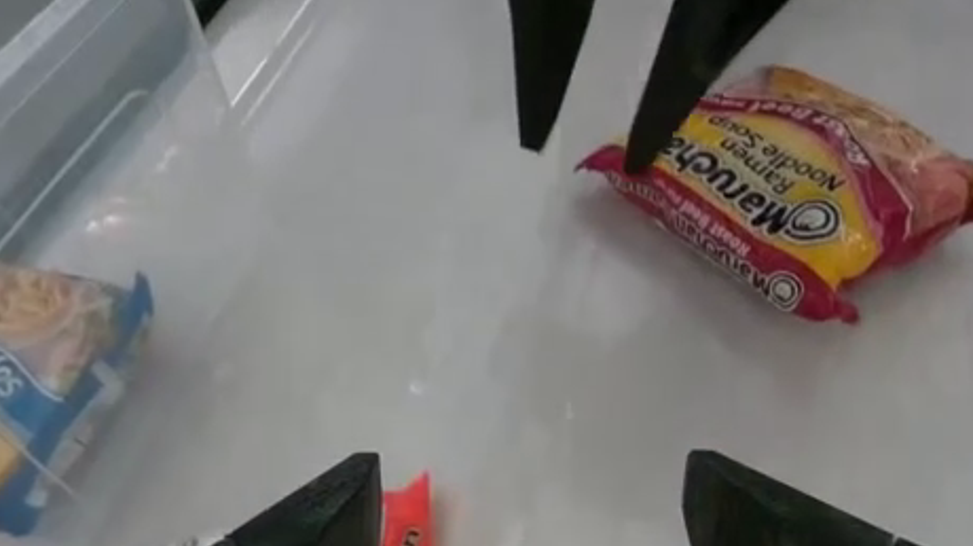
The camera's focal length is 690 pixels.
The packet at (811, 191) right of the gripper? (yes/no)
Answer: Yes
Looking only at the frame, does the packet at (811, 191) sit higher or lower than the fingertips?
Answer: Higher
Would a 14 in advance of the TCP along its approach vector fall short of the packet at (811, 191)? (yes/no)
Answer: No
